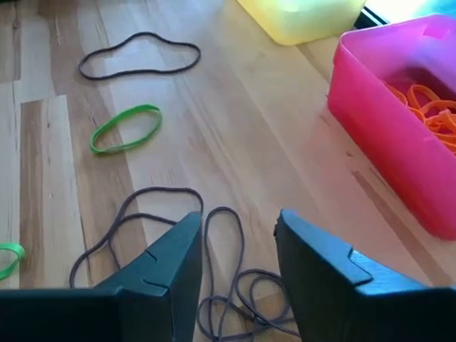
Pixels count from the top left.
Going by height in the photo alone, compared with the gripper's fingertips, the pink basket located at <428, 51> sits higher.
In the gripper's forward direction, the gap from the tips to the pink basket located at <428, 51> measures 0.23 metres.
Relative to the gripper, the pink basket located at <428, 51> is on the right.
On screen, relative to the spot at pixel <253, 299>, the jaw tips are higher.
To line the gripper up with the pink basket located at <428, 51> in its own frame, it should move 0.20 metres to the right and 0.06 metres up.
